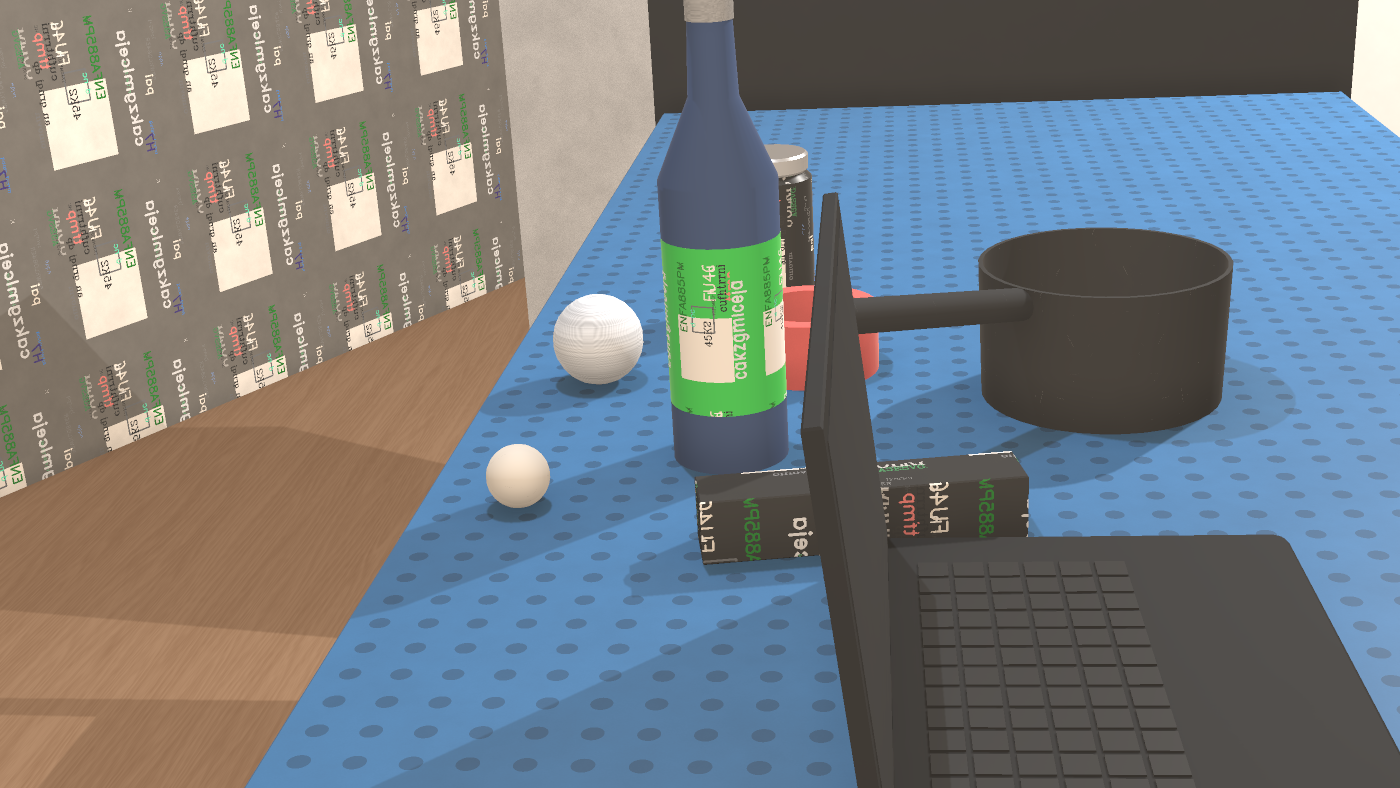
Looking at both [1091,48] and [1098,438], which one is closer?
[1098,438]

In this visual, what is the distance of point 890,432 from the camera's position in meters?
1.148

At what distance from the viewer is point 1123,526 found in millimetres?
994

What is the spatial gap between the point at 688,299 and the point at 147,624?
7.079 feet

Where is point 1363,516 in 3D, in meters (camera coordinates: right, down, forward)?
(0.385, 0.071, 0.989)

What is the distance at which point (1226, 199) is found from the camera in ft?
5.451

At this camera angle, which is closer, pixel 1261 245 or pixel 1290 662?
pixel 1290 662

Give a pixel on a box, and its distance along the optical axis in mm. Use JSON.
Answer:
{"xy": [908, 499], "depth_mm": 971}

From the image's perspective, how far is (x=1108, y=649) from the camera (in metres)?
0.836

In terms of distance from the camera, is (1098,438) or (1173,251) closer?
(1098,438)

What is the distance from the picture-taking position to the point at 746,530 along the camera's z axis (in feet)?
3.182

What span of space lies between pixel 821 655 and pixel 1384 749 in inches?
10.62

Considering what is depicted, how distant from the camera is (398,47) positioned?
425.5cm

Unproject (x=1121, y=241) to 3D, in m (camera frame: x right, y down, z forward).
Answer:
(0.307, -0.111, 1.241)

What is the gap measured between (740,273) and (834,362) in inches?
14.42

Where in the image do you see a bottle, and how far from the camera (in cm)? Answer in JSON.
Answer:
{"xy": [722, 266], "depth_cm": 104.7}

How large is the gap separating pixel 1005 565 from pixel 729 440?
227 mm

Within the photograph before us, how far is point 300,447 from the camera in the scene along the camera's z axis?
368.3 centimetres

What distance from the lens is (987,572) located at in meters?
0.922
